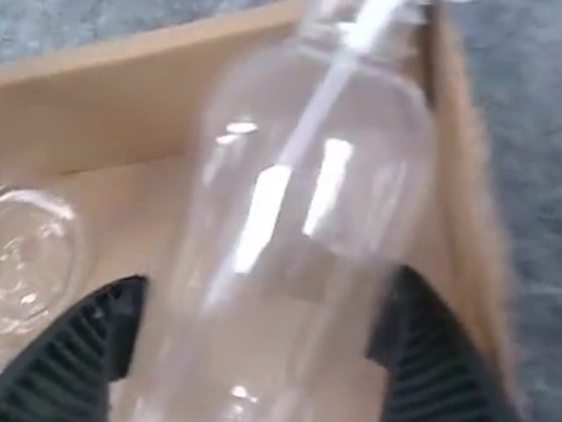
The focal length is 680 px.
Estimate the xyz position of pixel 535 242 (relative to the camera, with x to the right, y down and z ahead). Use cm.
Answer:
(5.9, 0.7, 16.2)

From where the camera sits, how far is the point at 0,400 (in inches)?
3.73

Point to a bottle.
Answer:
(288,200)

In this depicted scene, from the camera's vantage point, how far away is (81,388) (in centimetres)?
10.1

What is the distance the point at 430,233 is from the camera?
17.1 centimetres

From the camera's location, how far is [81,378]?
0.10 m

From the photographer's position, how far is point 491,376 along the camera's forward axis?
104mm

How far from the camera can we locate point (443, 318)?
11.9 cm

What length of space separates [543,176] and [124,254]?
0.11 meters

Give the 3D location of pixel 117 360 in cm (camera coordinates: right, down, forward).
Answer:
(-2.8, 2.6, 11.6)

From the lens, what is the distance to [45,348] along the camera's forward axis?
107 mm

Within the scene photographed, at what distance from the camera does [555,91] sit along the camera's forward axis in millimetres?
168
